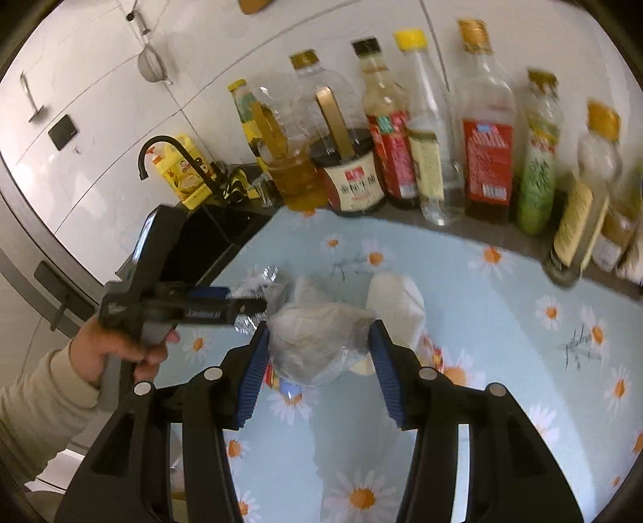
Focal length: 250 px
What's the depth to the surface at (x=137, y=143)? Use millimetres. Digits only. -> 562
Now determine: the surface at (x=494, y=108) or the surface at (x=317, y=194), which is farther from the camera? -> surface at (x=317, y=194)
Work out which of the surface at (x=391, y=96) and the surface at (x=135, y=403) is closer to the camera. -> surface at (x=135, y=403)
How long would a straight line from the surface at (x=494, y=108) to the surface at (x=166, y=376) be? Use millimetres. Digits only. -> 565
